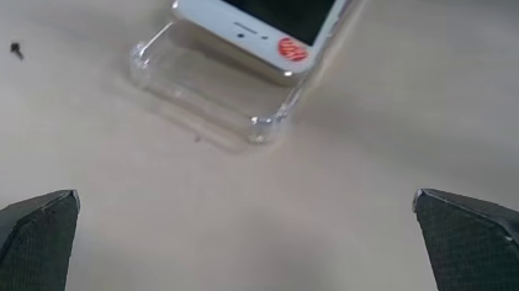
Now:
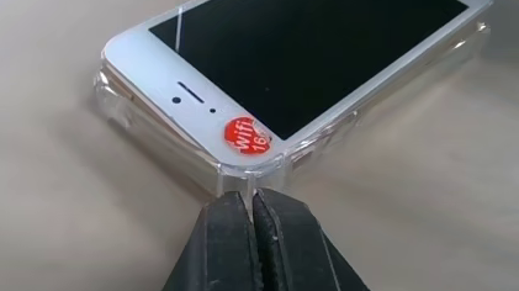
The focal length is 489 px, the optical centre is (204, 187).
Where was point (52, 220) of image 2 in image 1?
[147, 88]
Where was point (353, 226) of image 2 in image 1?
[342, 108]
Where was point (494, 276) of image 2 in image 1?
[430, 143]
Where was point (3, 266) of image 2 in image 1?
[119, 112]
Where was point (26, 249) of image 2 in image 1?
[133, 104]
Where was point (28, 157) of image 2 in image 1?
[129, 48]
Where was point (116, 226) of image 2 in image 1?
[189, 95]
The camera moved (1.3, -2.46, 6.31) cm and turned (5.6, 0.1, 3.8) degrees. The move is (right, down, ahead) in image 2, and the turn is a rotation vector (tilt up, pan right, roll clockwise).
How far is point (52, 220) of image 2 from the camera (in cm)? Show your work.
Match in image 1: (147, 88)
Lens distortion: small
Without the rotation = (147, 88) rotated by (-5.6, -0.1, -3.8) degrees = (142, 141)
Disparity in x = 142 - 52 = 90 px
Pixels from centre = 142 - 204 = -62 px
Depth = (focal length * move right - pixels from centre * move ahead) / disparity = (489 * 1.3 - (-62) * 6.31) / 90 = (635.7 - (-391.22)) / 90 = 1026.92 / 90 = 11.4 cm
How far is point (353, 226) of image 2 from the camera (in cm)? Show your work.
Match in image 1: (342, 108)
Lens distortion: small
Without the rotation = (342, 108) rotated by (-5.6, -0.1, -3.8) degrees = (336, 148)
Disparity in y = 148 - 226 = -78 px
Pixels from centre = 148 - 187 = -39 px
Depth = (focal length * move down - pixels from centre * move ahead) / disparity = (489 * (-2.46) - (-39) * 6.31) / (-78) = (-1202.94 - (-246.09)) / (-78) = -956.85 / (-78) = 12.3 cm
